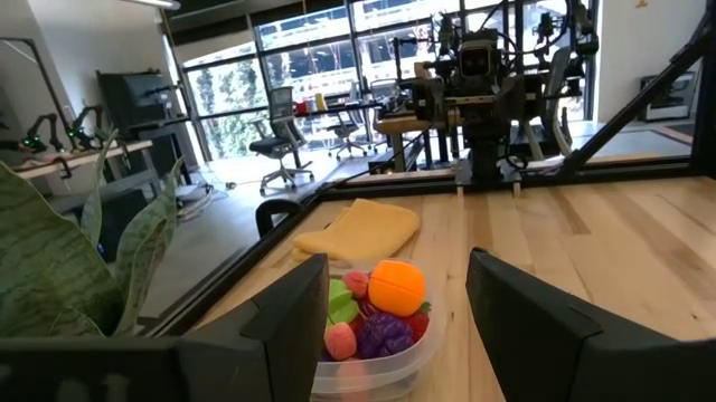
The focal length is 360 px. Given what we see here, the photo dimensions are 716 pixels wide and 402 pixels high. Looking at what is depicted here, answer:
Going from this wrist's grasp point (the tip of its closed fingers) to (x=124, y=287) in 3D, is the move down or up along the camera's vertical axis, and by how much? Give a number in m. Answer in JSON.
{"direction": "down", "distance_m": 0.033}

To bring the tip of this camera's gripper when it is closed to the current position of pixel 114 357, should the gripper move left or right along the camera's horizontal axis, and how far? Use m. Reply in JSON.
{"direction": "left", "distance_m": 0.034}

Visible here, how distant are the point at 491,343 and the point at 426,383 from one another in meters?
0.258

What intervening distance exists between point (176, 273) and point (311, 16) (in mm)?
3569

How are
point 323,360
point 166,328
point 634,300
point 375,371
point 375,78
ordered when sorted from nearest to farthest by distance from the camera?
point 375,371 < point 323,360 < point 634,300 < point 166,328 < point 375,78

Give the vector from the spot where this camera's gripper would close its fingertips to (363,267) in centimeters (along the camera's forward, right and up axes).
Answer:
(32.9, -0.8, -5.6)

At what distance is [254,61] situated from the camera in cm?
494.8

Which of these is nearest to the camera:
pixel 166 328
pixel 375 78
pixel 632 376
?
pixel 632 376

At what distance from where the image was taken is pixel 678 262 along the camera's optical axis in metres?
0.418

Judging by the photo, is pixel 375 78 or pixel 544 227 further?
pixel 375 78

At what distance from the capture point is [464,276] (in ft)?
1.528

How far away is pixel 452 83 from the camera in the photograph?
1.915 feet

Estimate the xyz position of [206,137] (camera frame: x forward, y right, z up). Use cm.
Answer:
(528.5, -227.0, 98.8)

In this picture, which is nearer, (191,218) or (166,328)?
(166,328)

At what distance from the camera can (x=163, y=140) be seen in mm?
4324

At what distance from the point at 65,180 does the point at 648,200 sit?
3.661 metres

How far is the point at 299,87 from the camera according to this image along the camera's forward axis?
4.873 metres

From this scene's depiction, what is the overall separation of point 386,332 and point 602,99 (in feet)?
16.641

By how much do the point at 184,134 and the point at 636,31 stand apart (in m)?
5.625

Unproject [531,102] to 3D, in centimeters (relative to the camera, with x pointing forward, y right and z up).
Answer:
(52.2, 24.7, 15.0)

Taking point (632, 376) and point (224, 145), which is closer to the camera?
point (632, 376)

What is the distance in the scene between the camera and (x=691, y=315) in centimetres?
34.0

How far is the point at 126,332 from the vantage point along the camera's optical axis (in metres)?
0.217

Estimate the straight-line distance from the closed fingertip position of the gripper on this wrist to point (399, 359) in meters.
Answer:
0.199

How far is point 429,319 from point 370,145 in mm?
4285

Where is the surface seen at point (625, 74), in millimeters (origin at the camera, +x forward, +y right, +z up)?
(4146, 3059, 1519)

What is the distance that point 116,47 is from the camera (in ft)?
14.163
